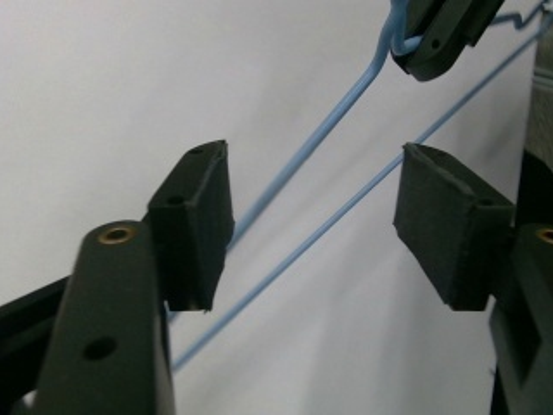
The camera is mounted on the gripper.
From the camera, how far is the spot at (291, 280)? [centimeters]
Around 23.8 centimeters
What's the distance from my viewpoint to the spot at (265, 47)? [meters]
Around 0.332 meters
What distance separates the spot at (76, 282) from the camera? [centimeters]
Around 6.6 centimeters
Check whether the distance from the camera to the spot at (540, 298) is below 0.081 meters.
Yes
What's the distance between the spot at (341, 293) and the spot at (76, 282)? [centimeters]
Around 18.8 centimeters
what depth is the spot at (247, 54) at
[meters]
Around 0.329 meters
